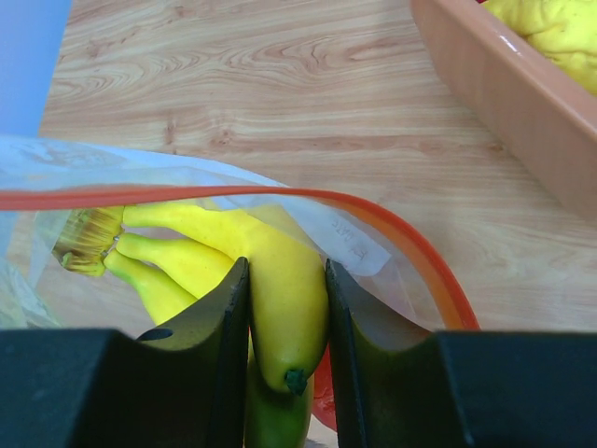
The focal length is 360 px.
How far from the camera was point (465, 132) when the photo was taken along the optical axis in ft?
0.969

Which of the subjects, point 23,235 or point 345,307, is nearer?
point 345,307

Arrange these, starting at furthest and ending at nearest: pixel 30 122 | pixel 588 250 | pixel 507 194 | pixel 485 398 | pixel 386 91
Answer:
pixel 30 122, pixel 386 91, pixel 507 194, pixel 588 250, pixel 485 398

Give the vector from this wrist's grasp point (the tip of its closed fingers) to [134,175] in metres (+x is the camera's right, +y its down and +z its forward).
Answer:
(-0.091, -0.047, 0.059)

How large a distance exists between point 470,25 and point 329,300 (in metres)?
0.120

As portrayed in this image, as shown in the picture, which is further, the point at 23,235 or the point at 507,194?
the point at 23,235

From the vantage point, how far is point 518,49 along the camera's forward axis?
130 millimetres

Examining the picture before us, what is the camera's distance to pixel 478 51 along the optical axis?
160mm

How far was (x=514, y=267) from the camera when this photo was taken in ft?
0.859

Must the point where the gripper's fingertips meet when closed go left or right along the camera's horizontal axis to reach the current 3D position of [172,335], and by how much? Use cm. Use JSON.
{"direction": "left", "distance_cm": 2.5}

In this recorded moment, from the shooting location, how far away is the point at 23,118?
62.6 cm

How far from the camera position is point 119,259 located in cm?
20.2

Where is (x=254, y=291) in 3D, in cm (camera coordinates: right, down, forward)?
(-1.4, 2.4, 12.5)

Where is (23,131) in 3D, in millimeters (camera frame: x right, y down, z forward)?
(-475, -160, 626)

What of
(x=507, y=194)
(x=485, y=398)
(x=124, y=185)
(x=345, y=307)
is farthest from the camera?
(x=507, y=194)

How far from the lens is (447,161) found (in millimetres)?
297

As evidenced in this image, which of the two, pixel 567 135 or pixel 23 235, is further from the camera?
pixel 23 235

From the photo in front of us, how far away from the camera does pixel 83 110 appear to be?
0.560 metres

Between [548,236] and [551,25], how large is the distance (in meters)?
0.167

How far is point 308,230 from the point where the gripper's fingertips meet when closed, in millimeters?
19

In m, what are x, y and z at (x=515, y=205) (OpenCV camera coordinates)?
(0.166, -0.012, 0.269)

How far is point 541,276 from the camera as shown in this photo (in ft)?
0.831

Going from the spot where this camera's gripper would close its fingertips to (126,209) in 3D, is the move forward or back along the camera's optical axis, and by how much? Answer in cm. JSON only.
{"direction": "forward", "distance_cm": 5.6}

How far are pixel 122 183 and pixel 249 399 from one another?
14.6 centimetres

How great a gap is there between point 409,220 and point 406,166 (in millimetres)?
48

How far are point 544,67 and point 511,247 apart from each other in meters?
0.174

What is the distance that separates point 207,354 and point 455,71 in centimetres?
23.6
